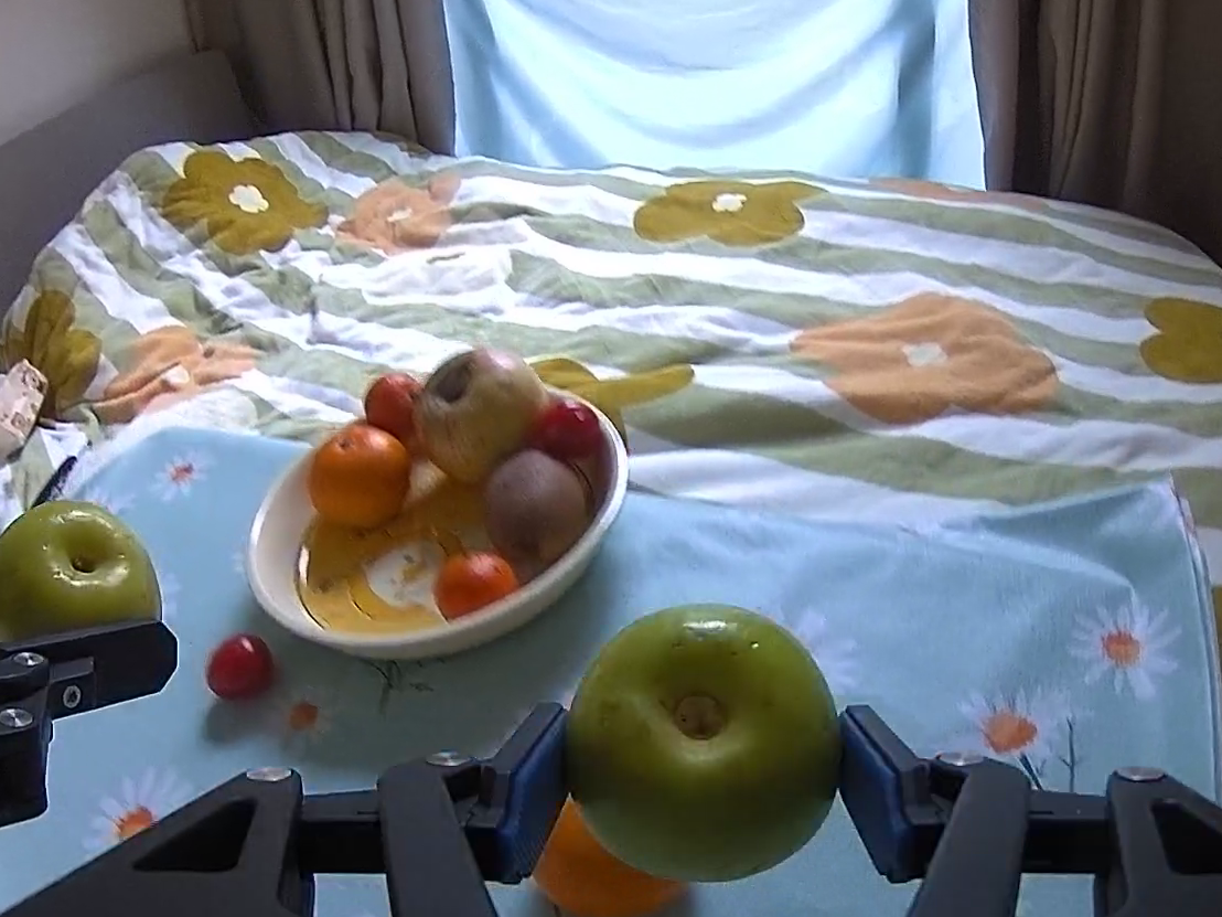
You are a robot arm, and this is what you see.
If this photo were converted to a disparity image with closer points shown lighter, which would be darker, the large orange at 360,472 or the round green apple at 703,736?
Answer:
the large orange
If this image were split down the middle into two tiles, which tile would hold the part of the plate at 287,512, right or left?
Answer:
left
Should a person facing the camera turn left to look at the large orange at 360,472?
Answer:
no
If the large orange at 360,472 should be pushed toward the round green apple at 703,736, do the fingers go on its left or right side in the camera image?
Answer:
left
